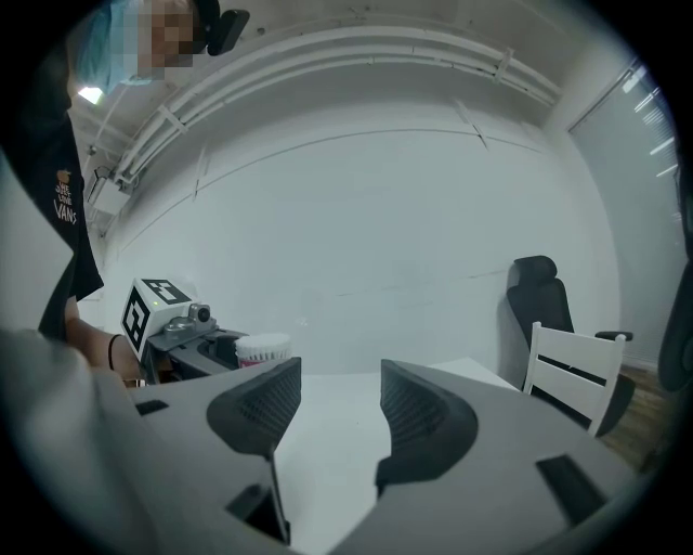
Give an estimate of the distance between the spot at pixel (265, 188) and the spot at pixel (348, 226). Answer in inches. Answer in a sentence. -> The spot at pixel (265, 188) and the spot at pixel (348, 226) are 25.4 inches apart.
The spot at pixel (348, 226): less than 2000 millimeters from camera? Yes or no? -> yes
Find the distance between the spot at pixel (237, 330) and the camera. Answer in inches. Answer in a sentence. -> The camera is separated from the spot at pixel (237, 330) by 35.6 inches.
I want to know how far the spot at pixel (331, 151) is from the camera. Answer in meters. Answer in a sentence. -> Looking through the camera, the spot at pixel (331, 151) is about 0.928 meters away.
